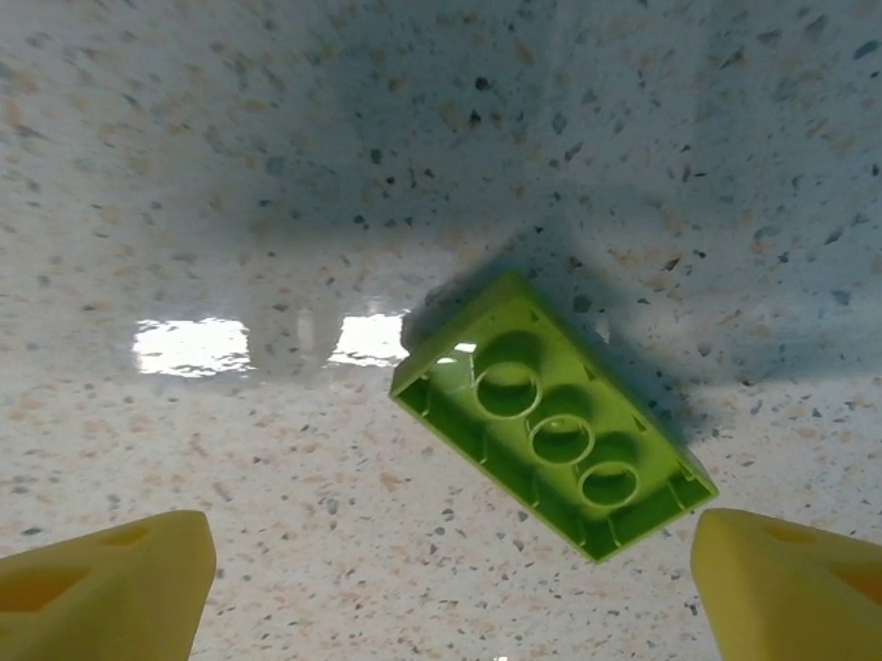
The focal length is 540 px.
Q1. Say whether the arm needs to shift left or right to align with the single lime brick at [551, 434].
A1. right

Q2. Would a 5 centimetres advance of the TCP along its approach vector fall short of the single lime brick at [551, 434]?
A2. no

